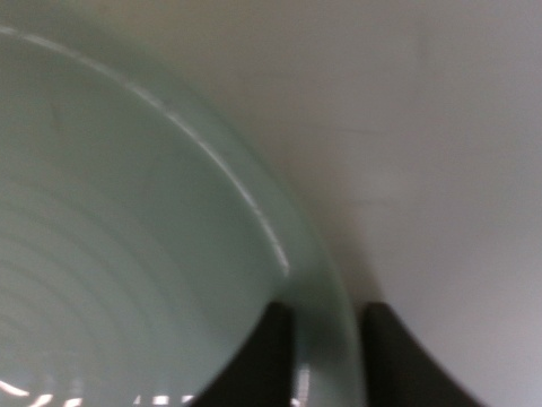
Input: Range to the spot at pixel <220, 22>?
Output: Approx. 106 mm
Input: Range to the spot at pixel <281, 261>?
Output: Approx. 117 mm
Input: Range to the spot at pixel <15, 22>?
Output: Approx. 108 mm
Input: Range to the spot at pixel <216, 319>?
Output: Approx. 121 mm
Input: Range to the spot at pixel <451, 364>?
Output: Approx. 86 mm
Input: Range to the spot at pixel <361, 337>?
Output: Approx. 121 mm
